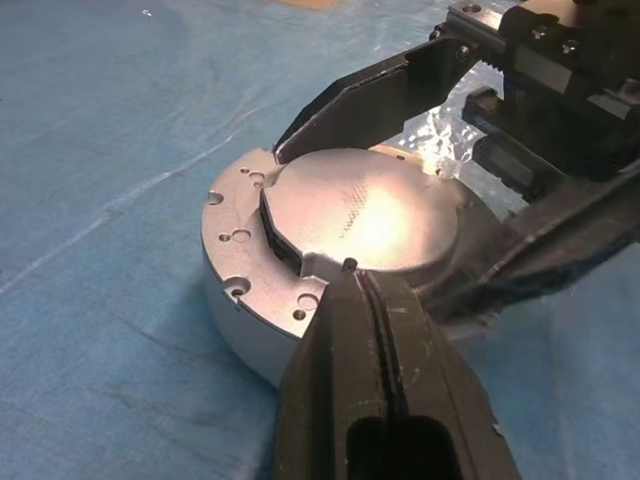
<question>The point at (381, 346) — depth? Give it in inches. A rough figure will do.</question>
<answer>Roughly 3in.</answer>
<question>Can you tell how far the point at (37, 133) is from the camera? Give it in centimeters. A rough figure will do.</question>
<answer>The depth is 21cm.</answer>
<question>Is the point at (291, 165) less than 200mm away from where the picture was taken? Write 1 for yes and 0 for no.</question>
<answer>1</answer>
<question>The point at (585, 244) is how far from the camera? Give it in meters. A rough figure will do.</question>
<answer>Looks like 0.09m.</answer>
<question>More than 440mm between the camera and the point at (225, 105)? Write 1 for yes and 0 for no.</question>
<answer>0</answer>
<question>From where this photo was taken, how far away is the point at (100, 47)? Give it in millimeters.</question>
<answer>I'd say 309mm.</answer>
